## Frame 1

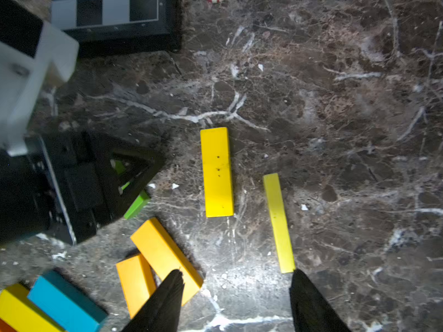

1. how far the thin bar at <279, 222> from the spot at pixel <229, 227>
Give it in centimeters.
5.5 cm
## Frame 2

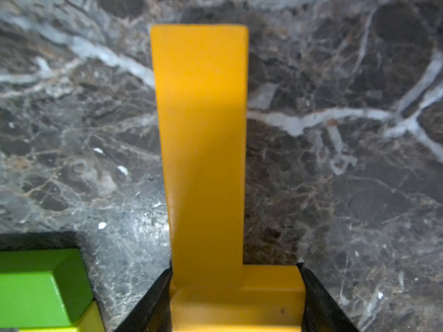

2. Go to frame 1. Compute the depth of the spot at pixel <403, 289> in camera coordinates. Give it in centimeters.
17.6 cm
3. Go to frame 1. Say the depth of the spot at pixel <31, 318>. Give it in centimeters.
23.3 cm
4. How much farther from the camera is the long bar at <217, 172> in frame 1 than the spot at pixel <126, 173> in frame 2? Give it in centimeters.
11.4 cm
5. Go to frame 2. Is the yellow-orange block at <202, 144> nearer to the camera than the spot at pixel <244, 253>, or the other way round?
the yellow-orange block at <202, 144>
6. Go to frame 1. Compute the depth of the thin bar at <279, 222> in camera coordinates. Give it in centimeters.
19.8 cm
